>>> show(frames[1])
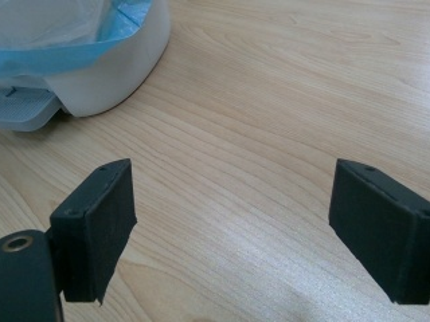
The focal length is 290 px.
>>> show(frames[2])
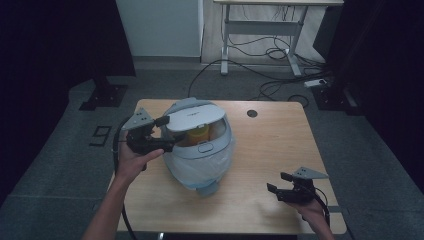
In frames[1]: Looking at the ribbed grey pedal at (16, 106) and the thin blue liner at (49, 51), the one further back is the ribbed grey pedal.
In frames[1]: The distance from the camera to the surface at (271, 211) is 18 centimeters.
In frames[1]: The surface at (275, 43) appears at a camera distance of 29 centimeters.
